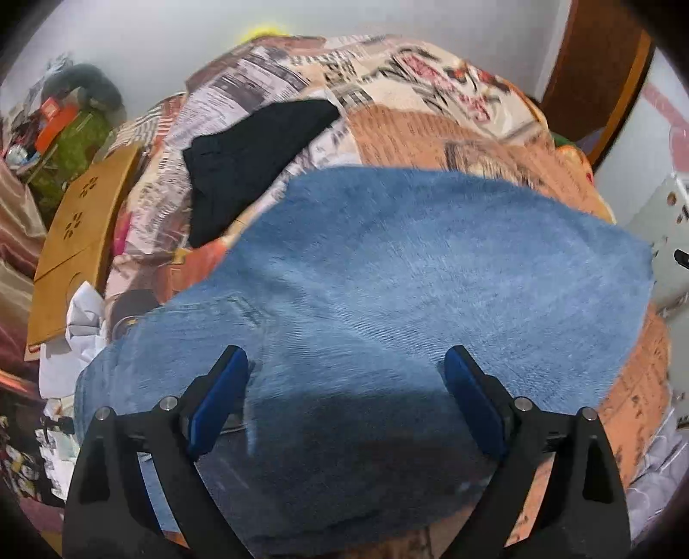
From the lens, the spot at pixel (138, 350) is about 14 cm away.
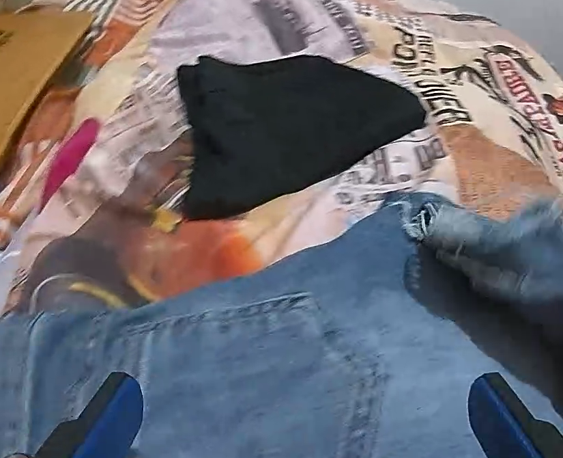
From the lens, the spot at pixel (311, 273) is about 23 cm away.
